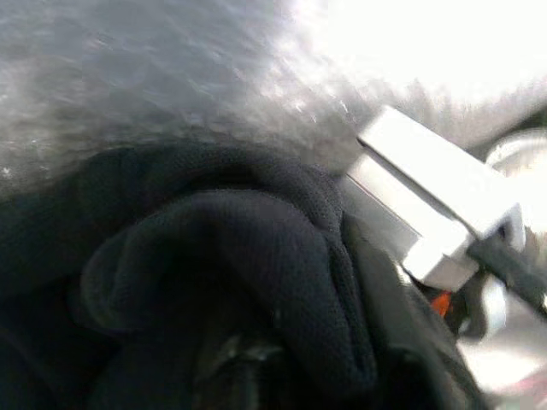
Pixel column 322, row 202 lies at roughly 6.6 cm from the camera.
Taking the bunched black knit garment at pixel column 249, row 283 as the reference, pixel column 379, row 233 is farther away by 2.7 cm.
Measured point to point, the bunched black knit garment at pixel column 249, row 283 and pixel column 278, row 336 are 1.0 cm apart.
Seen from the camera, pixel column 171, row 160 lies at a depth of 7.3 cm.
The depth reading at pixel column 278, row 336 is 5.5 cm.
